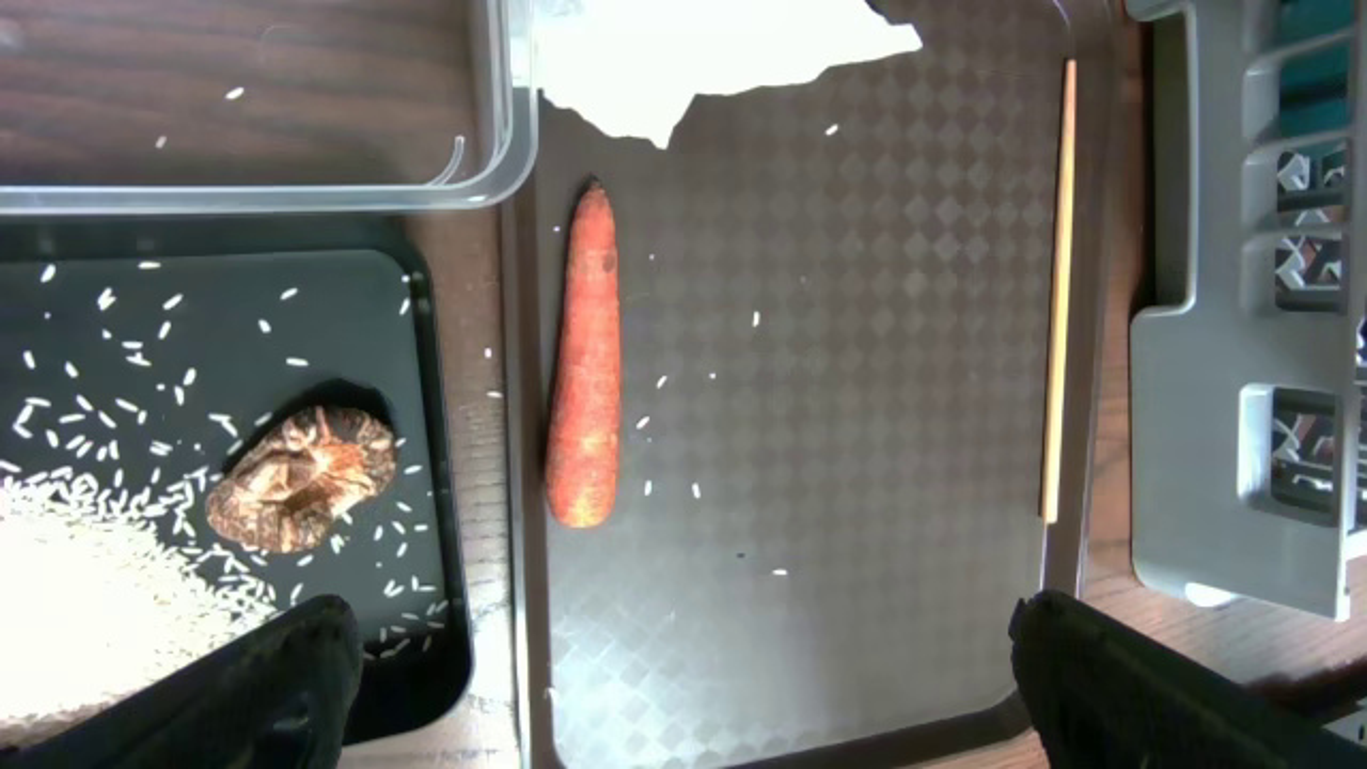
Question: check: width of the carrot < 10 mm?
Answer: nope

Question: How far from the camera would you say the tissue is?
Answer: approximately 265 mm

Question: What does the carrot measure lengthwise?
Answer: approximately 139 mm

Question: Estimate how far the serving tray near [898, 428] lies from the tissue near [705, 52] in the physical scene.
Answer: approximately 195 mm

Question: 80 mm of clearance, enough for the food scrap?
Answer: yep

Question: If I'm looking through this camera, how far away is the dishwasher rack?
Answer: approximately 348 mm

Question: How much is the distance from the chopstick near [1060, 278] to the dishwasher rack near [1218, 366]?
Answer: approximately 87 mm

